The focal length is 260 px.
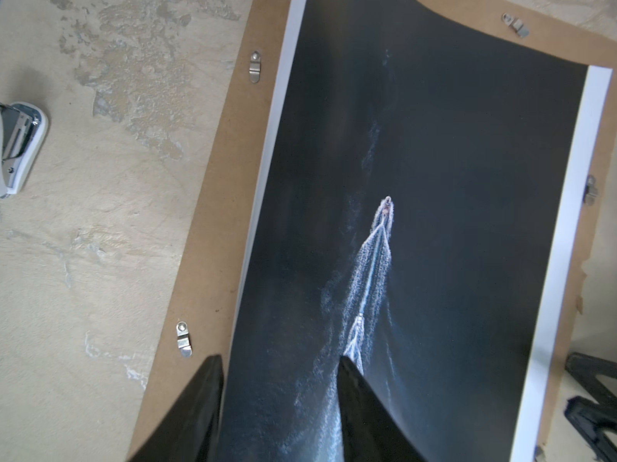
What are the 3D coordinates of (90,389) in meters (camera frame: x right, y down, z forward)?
(-0.155, 0.106, 0.169)

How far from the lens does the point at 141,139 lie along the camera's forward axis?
174mm

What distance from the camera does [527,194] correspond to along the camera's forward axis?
0.223m

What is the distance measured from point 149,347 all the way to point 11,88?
0.200 m

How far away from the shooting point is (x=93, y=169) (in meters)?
0.169

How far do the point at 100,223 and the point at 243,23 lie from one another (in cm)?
17.4

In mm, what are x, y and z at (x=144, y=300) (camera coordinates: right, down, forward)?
(-119, 47, 175)

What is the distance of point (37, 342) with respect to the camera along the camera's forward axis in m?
0.163

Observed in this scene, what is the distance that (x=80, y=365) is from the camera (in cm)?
16.8

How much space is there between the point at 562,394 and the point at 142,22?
41.5 centimetres

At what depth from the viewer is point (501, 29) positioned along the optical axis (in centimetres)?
22.1

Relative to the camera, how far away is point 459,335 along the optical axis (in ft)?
0.701

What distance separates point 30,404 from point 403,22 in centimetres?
37.8

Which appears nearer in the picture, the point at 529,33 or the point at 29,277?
the point at 29,277

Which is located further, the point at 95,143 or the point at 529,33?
the point at 529,33

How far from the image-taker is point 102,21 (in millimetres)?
168

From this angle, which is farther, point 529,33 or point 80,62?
point 529,33
